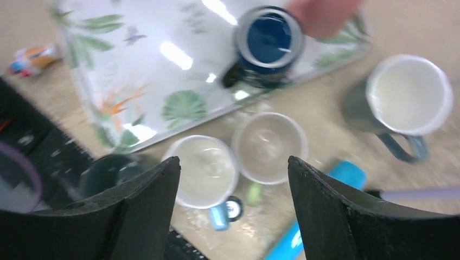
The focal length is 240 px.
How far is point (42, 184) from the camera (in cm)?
37.9
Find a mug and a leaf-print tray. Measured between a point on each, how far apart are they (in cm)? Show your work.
Mug: pixel (269, 36), depth ≈ 27.8 cm
Leaf-print tray: pixel (149, 47), depth ≈ 37.4 cm
Difference across the image ≈ 17.8 cm
Depth difference = 37.4 - 27.8 = 9.6 cm
Total distance = √(difference across the image² + depth difference²) = √(17.8² + 9.6²) = 20.2 cm
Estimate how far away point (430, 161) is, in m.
0.347
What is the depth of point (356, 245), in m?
0.065
